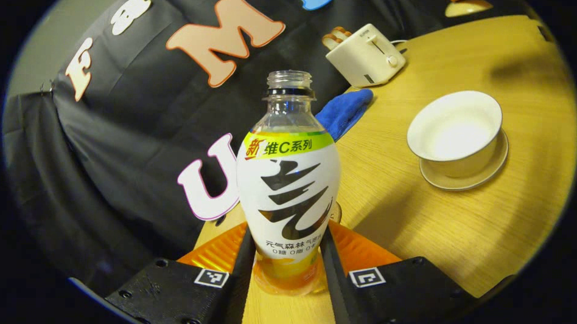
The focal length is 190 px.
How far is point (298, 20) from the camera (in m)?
0.60
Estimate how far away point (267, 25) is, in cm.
60.6
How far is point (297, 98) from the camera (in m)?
0.10
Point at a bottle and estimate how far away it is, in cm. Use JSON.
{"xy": [287, 153], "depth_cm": 8.7}
